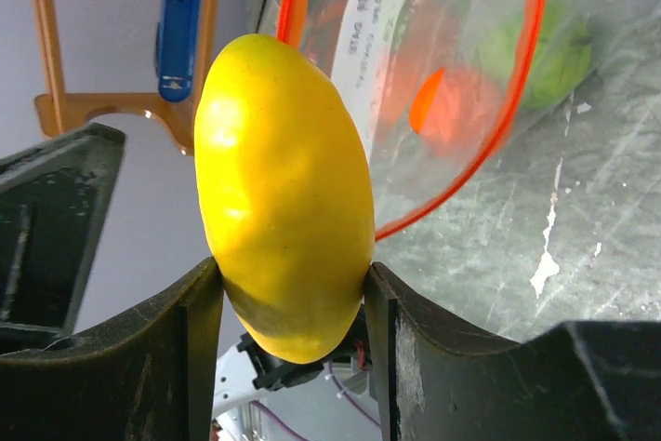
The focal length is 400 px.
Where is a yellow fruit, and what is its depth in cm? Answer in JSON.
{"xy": [283, 177], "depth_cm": 9.9}
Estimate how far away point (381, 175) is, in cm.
46.3
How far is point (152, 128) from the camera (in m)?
0.616
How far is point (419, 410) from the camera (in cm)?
7.5
